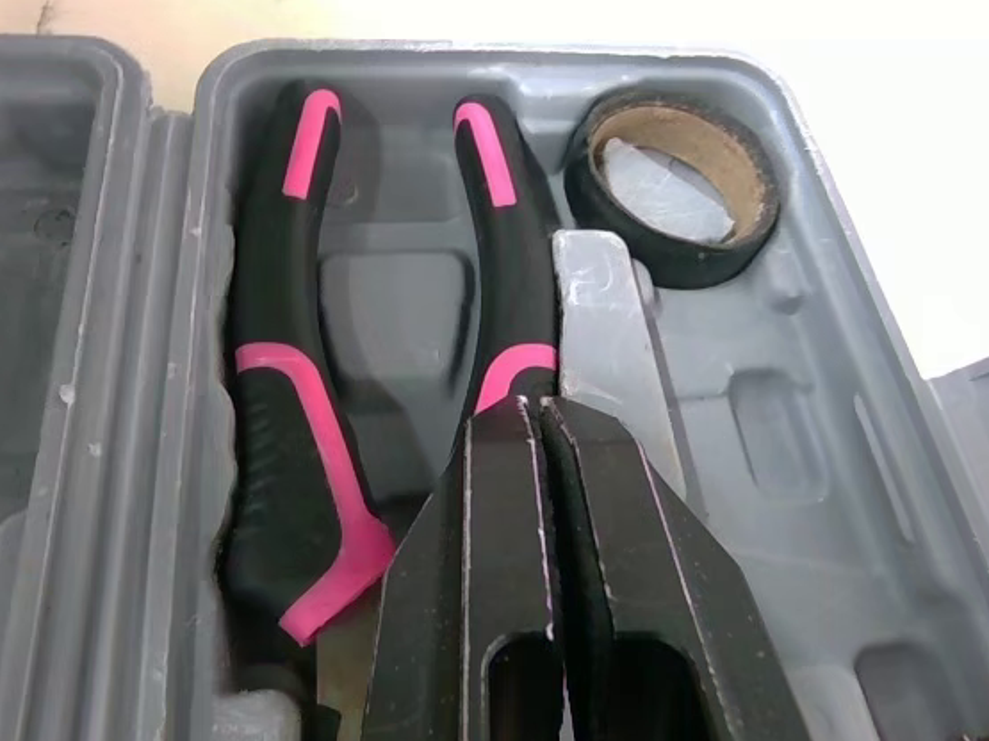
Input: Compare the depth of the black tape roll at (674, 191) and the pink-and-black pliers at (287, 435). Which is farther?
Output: My answer is the black tape roll.
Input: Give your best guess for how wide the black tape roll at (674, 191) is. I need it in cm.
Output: roughly 3.9 cm
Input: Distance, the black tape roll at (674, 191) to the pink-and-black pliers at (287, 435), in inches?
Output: Estimated: 3.4 in.
